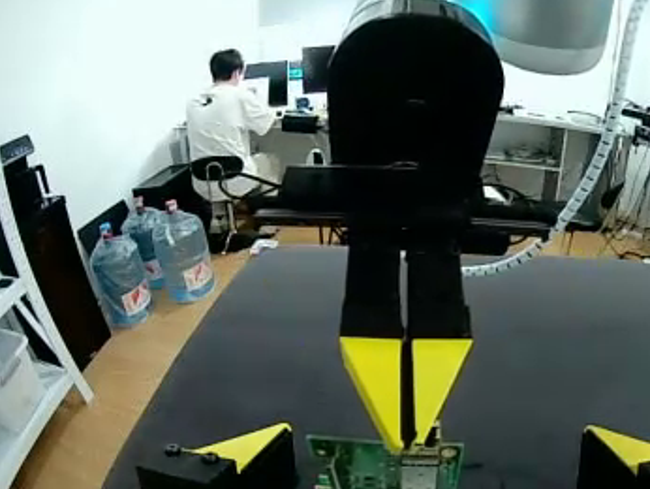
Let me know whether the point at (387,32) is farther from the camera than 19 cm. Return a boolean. false
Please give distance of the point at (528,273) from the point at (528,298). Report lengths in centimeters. 6.6 cm
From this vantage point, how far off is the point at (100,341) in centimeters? 164.9 cm
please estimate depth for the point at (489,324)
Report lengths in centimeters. 42.4 cm
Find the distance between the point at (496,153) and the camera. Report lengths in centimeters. 243.8 cm
